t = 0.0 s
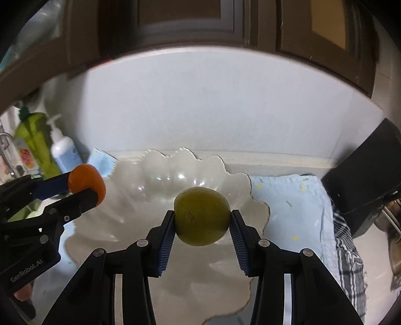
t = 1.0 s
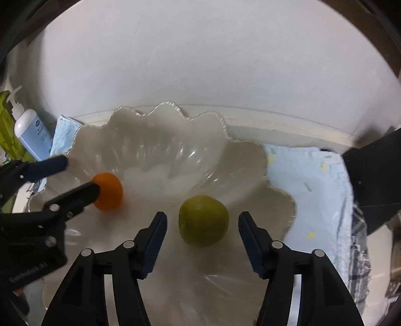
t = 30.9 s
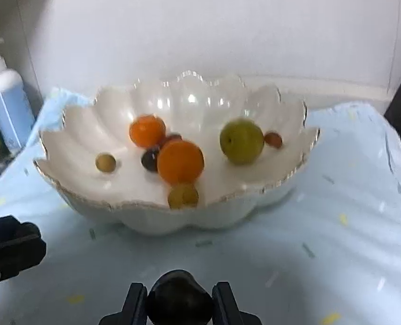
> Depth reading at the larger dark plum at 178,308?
Roughly 101 mm from the viewpoint.
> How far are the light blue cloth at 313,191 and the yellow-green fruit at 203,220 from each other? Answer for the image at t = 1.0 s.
Roughly 180 mm in a straight line.
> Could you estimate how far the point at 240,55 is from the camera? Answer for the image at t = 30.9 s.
About 410 mm from the camera.
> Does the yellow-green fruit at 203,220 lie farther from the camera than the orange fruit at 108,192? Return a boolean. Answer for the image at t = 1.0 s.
false
